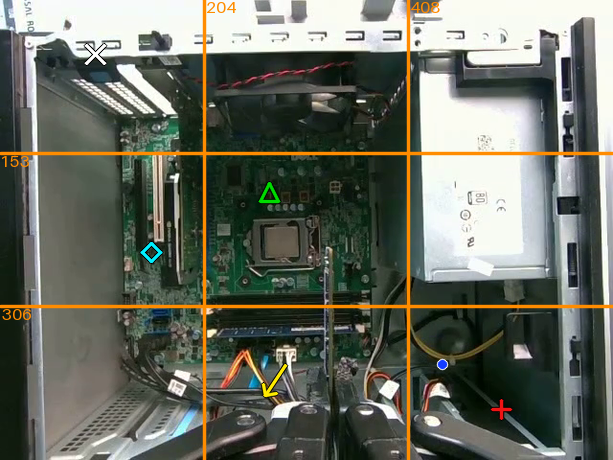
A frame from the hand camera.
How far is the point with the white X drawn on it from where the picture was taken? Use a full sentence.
The depth at the point with the white X drawn on it is 21.8 centimetres.
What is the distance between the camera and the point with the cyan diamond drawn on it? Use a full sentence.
The point with the cyan diamond drawn on it has a depth from the camera of 37.2 centimetres.
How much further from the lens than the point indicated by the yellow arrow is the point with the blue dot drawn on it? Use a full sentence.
With the point indicated by the yellow arrow set to zero depth, the point with the blue dot drawn on it sits at 5.5 centimetres.
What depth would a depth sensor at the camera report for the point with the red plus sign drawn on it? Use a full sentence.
Seen from the camera, the point with the red plus sign drawn on it lies at a depth of 29.7 centimetres.
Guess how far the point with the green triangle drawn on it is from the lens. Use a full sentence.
The image puts the point with the green triangle drawn on it at a depth of 37.2 centimetres.
